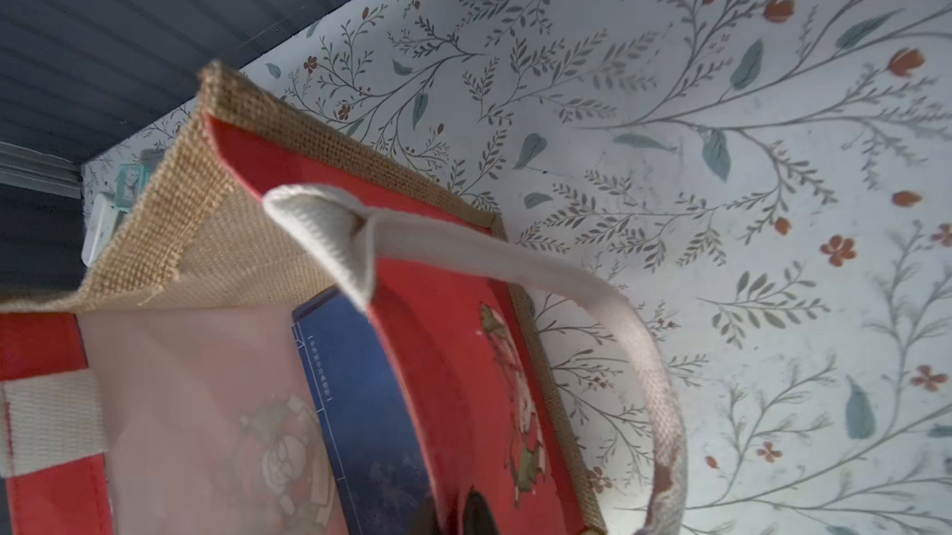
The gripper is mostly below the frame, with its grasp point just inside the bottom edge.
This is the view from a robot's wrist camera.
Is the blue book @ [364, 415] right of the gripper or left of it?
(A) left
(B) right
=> (A)
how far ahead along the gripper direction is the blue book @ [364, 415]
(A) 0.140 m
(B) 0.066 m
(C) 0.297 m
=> (A)
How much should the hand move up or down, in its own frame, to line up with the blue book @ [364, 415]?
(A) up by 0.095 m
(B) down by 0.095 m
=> (B)
